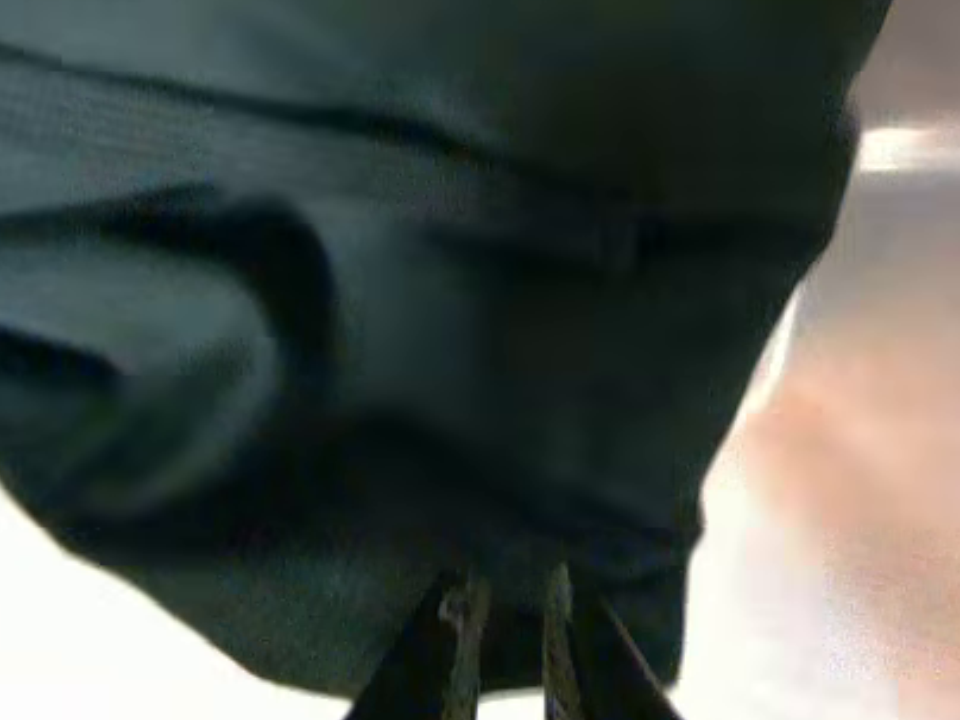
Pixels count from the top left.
What is the remaining forward travel for the fingers to reach the black garment located at column 314, row 215? Measure in cm. Reply in plain English.
11 centimeters ahead.
how far left or right do the fingers have to go to be in line with the black garment located at column 314, row 215
Measure in cm. Reply in plain English.
That's 5 centimeters left.
In the gripper's frame of reference, is the black garment located at column 314, row 215 up or down from the jaws' axis, and how much? Measure in cm. Reply in plain English.
Approximately 2 centimeters up.
